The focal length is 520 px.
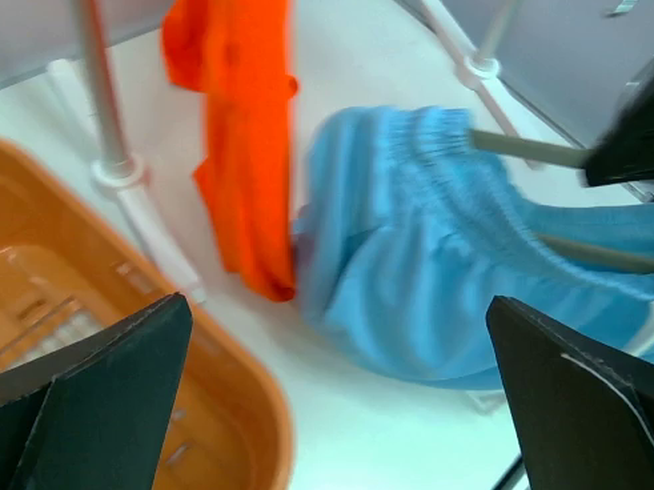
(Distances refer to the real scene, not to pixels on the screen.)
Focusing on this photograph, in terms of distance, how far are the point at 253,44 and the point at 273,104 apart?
39mm

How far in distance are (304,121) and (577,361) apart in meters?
0.620

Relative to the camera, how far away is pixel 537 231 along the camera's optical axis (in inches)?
13.42

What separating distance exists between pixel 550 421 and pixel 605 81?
0.770m

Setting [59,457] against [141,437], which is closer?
[59,457]

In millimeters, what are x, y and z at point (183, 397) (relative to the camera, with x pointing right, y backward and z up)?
(-129, -472, -137)

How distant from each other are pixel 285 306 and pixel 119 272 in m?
0.184

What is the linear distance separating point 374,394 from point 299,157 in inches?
11.96

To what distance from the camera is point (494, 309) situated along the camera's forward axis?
15.1 cm

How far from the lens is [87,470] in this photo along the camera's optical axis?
0.306 feet

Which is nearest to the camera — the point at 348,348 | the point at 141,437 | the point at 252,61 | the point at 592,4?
the point at 141,437

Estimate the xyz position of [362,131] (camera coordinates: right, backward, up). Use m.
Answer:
(0.023, -0.321, 0.071)

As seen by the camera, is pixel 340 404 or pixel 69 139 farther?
pixel 69 139

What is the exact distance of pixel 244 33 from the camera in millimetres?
306

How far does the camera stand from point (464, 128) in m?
0.295

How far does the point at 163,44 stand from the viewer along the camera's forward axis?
654 millimetres

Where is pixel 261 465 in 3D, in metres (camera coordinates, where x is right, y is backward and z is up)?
(-0.052, -0.419, -0.177)

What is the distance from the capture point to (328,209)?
0.360 m

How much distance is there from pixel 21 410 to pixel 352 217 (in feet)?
0.960

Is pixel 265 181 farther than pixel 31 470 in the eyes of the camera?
Yes

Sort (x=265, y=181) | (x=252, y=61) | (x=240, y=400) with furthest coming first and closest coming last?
(x=240, y=400) → (x=265, y=181) → (x=252, y=61)

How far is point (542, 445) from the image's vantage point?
0.112 meters

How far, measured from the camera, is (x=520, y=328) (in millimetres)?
126
